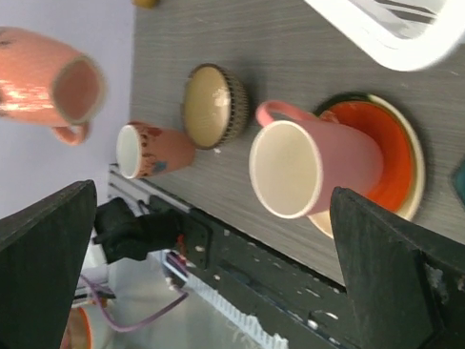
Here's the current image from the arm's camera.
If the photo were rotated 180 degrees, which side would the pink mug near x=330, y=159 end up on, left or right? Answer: Left.
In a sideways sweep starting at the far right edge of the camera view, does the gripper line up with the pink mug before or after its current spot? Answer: Before.
